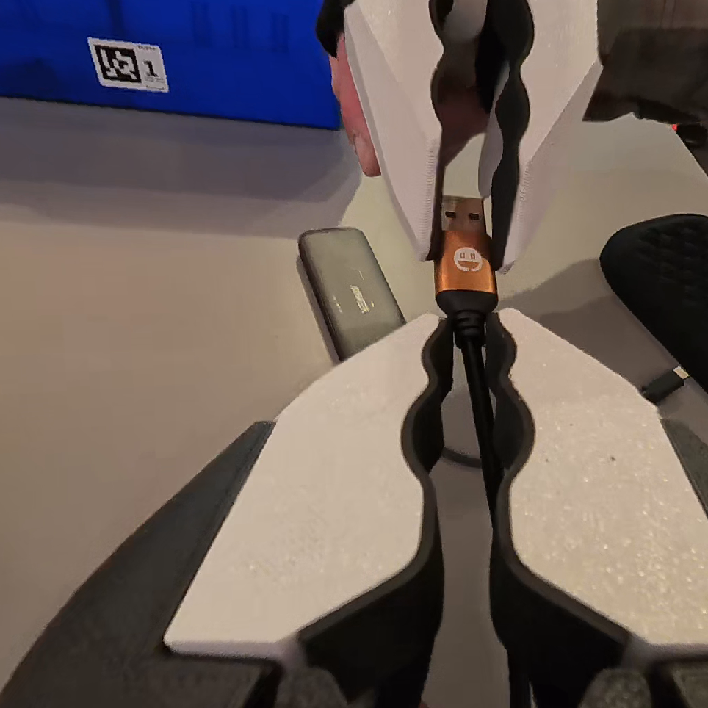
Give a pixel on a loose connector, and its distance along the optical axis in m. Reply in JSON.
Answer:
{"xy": [667, 380], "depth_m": 0.297}

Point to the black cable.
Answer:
(480,410)

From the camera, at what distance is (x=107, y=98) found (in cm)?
43.7

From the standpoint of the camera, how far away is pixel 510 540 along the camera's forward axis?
7.1 cm

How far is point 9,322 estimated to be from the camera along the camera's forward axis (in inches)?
12.46

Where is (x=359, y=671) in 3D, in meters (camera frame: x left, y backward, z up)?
(-0.001, -0.070, -0.037)

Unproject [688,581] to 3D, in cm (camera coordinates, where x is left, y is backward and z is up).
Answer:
(-3.9, -6.2, -2.7)

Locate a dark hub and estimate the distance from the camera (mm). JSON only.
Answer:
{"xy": [350, 296], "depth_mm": 328}

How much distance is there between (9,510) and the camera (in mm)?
257

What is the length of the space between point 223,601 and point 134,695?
0.01m

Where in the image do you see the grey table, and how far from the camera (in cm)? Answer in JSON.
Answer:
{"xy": [68, 311], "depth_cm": 32.4}

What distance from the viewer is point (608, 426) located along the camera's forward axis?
8.6 cm

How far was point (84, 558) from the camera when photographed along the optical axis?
0.803 feet

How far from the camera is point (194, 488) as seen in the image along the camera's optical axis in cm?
8.7

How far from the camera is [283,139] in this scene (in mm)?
438
